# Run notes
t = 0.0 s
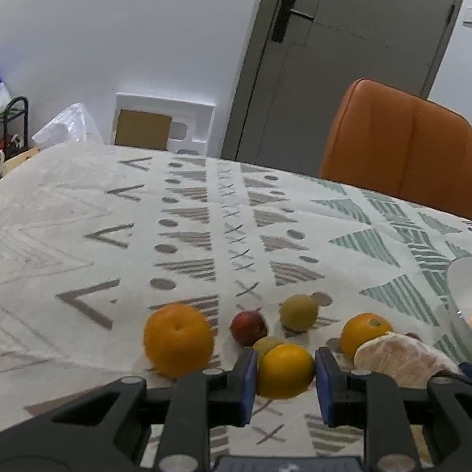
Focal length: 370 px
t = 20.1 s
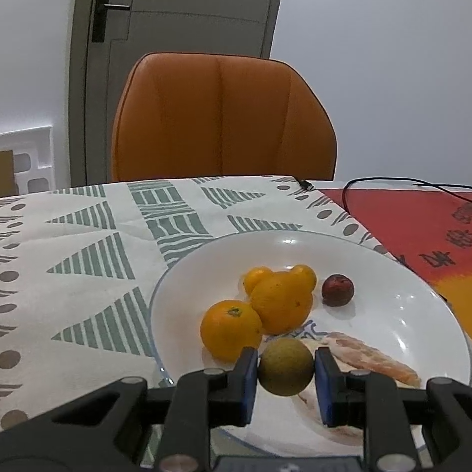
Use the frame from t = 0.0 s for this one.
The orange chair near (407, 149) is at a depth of 31 inches.
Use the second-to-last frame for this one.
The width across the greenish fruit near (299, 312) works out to 1 inch.
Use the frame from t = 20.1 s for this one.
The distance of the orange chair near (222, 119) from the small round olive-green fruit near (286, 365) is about 27 inches.
